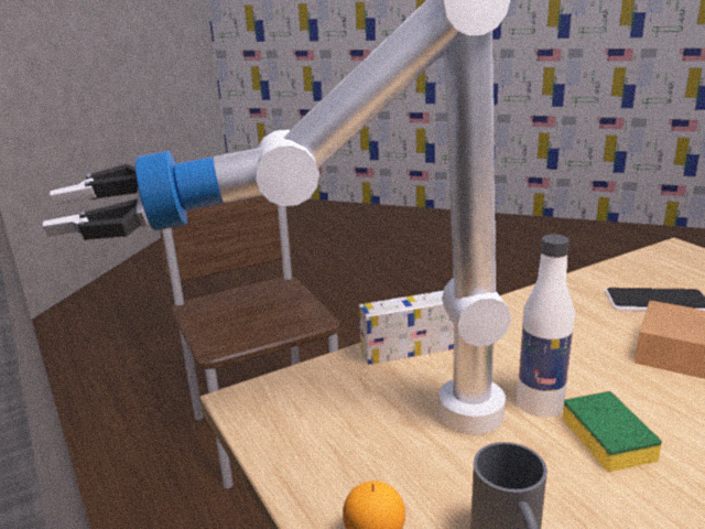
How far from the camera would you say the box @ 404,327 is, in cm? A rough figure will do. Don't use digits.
ninety-four centimetres
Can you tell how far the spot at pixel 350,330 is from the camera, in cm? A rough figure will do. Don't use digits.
two hundred eighty-four centimetres
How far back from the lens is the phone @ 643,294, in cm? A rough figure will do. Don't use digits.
one hundred nine centimetres
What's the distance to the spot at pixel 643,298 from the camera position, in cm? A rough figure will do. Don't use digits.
one hundred eight centimetres
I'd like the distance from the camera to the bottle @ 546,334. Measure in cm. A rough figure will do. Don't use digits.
seventy-seven centimetres
